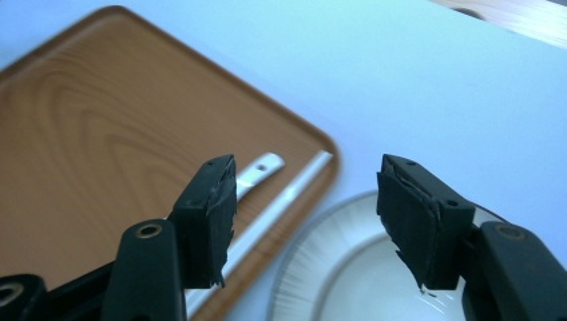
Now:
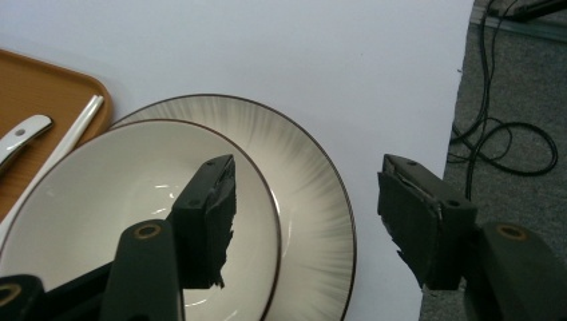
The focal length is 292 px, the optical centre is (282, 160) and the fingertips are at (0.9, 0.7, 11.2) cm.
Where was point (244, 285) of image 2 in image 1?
out of view
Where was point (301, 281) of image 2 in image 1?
out of view
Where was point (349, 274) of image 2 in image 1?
out of view
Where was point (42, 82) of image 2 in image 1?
[278, 123]
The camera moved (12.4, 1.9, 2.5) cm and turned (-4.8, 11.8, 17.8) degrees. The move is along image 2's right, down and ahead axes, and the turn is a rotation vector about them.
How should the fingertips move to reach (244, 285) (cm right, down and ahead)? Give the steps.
In image 1: out of view, so can't triangulate
Depth: about 16.7 cm
Right of the camera = (x - centre x) * depth / focal length = (244 - 282) * 16.7 / 292 = -2.2 cm
Down from the camera = (y - centre y) * depth / focal length = (285 - 160) * 16.7 / 292 = 7.1 cm
From the fingertips = (right, down, depth) - fingertips = (-2.2, 7.1, 16.7) - (0.9, 0.7, 11.2) = (-3.1, 6.4, 5.5) cm
Between the fingers? no
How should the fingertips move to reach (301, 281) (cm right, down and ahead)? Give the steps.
In image 1: out of view, so can't triangulate
Depth: about 16.7 cm
Right of the camera = (x - centre x) * depth / focal length = (301 - 282) * 16.7 / 292 = 1.1 cm
Down from the camera = (y - centre y) * depth / focal length = (281 - 160) * 16.7 / 292 = 6.9 cm
From the fingertips = (right, down, depth) - fingertips = (1.1, 6.9, 16.7) - (0.9, 0.7, 11.2) = (0.2, 6.2, 5.5) cm
Between the fingers? no
